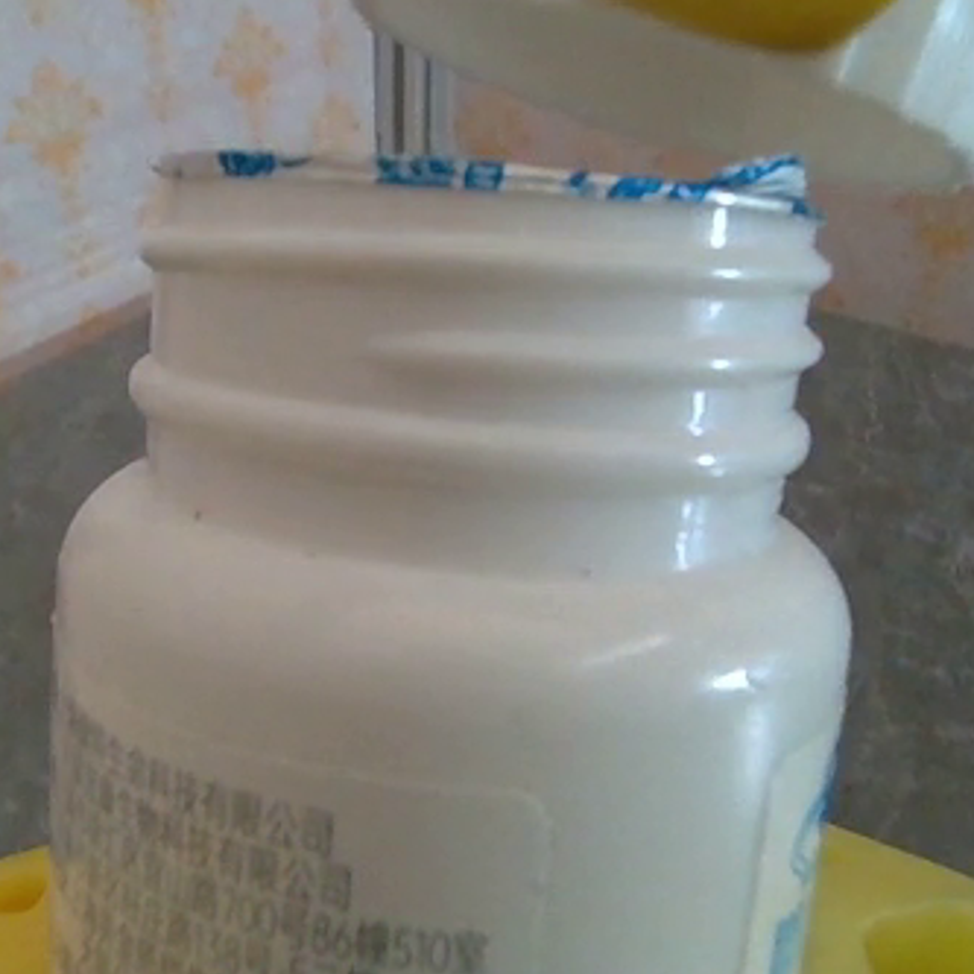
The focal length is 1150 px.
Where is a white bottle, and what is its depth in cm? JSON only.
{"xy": [454, 639], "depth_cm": 4.9}
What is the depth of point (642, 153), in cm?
70.2
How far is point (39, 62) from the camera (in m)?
0.531
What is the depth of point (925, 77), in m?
0.060
